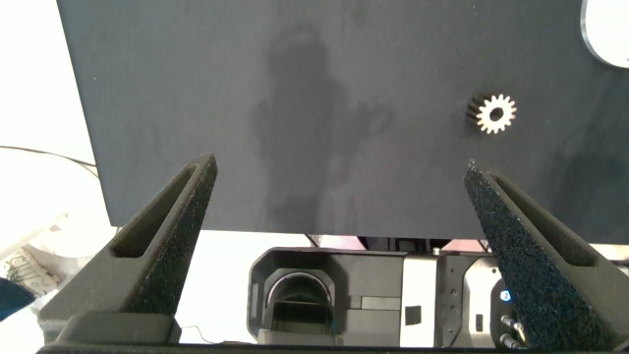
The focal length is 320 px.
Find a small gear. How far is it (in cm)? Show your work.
Position in the image: (492, 109)
Endpoints: (492, 95), (492, 132)
Apparent span = 132 − 95 = 37 px
Actual span ≈ 3.9 cm
Distance = focal length × actual span / apparent span = 320 × 3.9 / 37 = 33.7 cm
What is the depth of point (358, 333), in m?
0.486
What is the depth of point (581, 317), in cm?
6.9
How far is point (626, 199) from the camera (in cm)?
40.9
